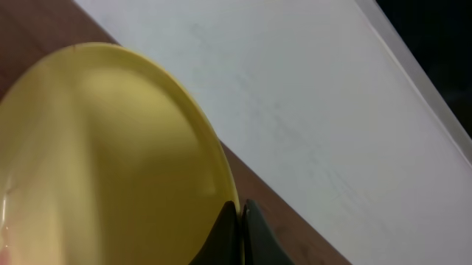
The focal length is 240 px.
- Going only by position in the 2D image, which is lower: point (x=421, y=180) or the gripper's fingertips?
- the gripper's fingertips
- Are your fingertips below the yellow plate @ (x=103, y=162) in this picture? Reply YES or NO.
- YES
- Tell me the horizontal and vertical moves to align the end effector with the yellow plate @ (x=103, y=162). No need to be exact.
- 0.07 m left / 0.00 m up
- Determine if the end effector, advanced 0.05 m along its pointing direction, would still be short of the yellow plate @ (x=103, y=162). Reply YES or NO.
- NO
